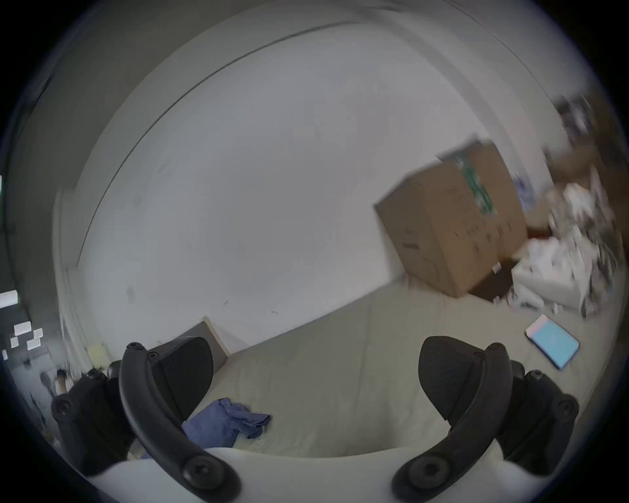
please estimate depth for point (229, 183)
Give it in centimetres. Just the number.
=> 125.5
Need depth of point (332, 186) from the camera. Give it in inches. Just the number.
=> 46.3
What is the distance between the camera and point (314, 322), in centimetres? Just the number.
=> 128.8
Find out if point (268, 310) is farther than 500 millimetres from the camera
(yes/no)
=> yes
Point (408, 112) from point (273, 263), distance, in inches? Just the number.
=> 61.3
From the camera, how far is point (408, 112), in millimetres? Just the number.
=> 1068
